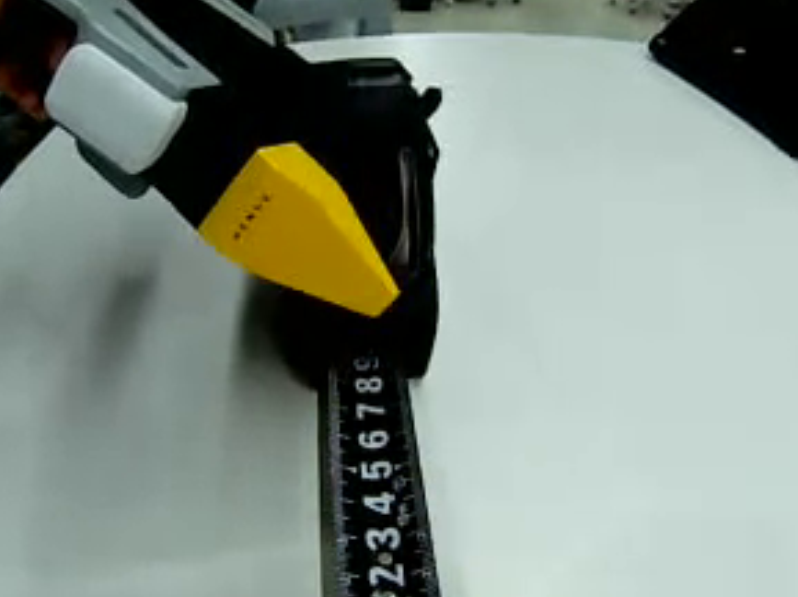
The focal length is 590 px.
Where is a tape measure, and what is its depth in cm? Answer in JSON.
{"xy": [382, 592], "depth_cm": 11.4}
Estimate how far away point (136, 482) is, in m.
0.16
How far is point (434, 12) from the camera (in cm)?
334.5
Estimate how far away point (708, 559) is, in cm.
13.6
